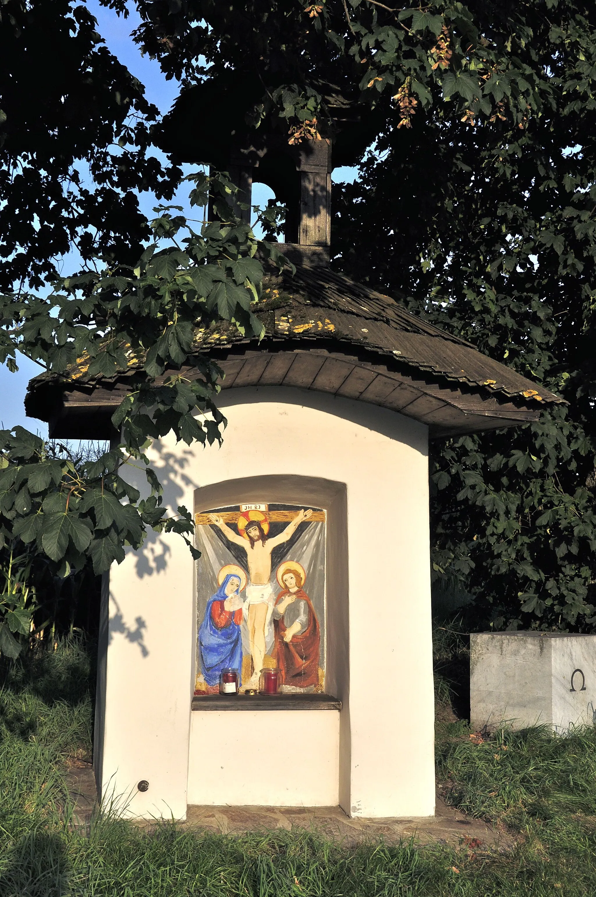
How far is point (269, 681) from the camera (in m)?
6.43
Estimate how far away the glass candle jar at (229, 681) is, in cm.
634.4
